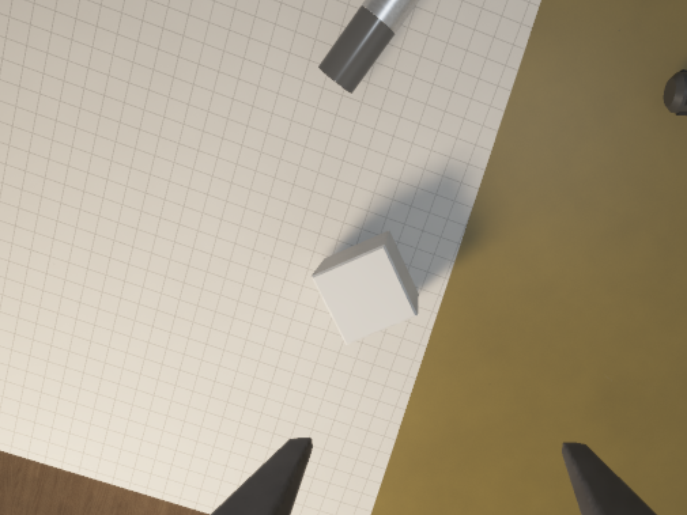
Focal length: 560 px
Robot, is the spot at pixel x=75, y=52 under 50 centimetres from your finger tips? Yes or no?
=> Yes
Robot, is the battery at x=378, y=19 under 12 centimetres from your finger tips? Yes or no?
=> No
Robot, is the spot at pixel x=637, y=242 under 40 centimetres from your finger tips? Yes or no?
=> Yes
